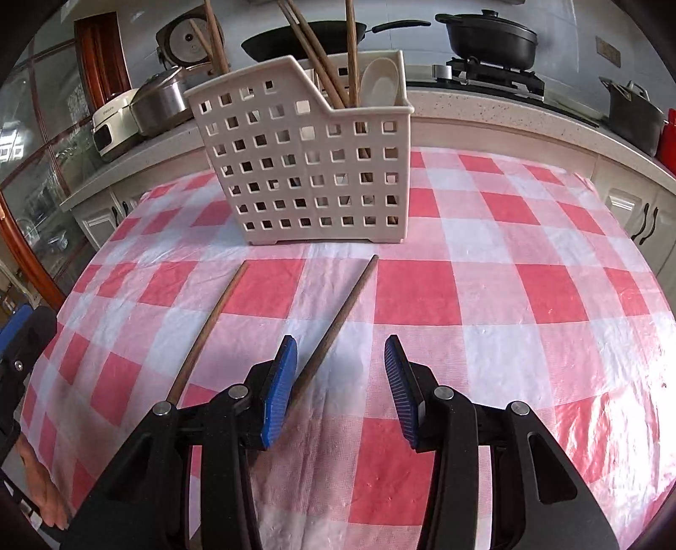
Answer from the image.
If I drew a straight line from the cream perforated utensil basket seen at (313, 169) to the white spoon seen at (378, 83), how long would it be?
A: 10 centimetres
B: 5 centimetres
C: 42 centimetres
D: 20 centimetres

A

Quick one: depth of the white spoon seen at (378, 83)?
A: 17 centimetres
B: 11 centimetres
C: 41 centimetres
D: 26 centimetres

A

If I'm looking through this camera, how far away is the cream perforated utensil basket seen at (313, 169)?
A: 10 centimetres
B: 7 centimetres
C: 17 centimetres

C

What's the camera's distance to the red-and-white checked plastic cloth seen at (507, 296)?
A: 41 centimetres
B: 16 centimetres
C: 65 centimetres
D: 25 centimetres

B

